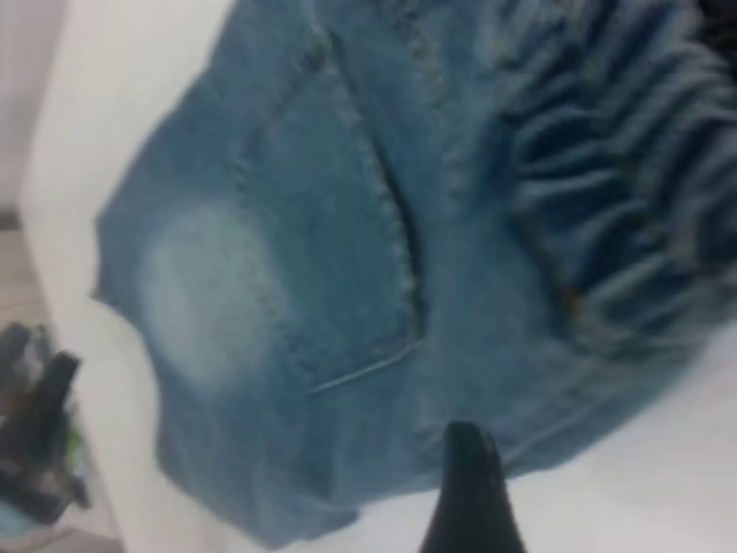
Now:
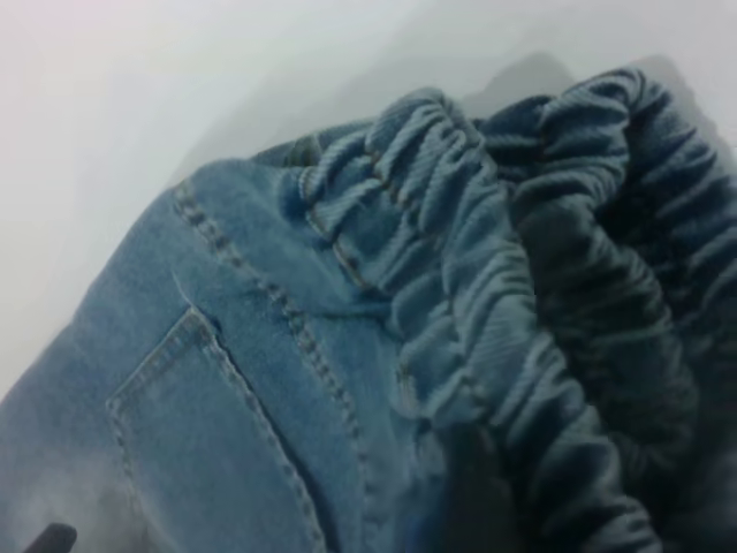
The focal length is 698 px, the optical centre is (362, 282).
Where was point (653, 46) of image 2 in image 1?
out of view
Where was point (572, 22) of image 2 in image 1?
out of view
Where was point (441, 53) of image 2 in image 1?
out of view
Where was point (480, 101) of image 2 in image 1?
out of view
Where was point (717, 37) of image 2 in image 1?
out of view
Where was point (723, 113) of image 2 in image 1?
out of view
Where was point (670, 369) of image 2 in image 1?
out of view
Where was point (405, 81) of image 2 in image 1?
out of view
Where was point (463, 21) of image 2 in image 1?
out of view
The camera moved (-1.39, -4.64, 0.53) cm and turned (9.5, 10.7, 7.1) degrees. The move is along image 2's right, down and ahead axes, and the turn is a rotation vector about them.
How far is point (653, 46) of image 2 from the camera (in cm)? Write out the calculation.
In image 1: out of view, so can't triangulate
Depth by eye: about 14.3 cm
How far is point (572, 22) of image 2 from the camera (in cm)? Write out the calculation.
In image 1: out of view, so can't triangulate
Depth by eye: about 15.2 cm
